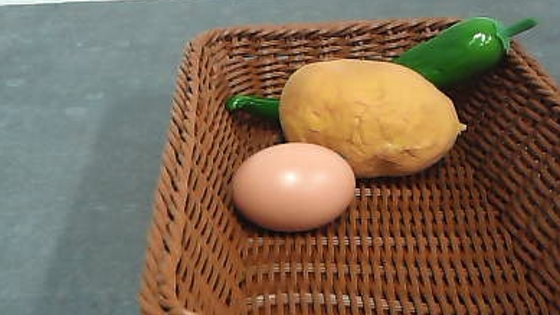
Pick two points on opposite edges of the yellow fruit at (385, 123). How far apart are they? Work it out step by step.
True span ≈ 9.0 cm
Opposite edges: (292, 75), (444, 154)
Span in pixels = √((444 - 292)² + (154 - 75)²) = 171 px
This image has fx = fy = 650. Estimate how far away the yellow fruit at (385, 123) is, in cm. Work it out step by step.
Depth = focal length × true span / span in pixels = 650 × 9.0 / 171 = 34.2 cm
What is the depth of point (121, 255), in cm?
33.6
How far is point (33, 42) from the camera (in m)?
0.62
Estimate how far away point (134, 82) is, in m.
0.52
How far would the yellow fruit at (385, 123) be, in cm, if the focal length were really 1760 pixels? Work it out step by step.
Depth = focal length × true span / span in pixels = 1760 × 9.0 / 171 = 92.6 cm
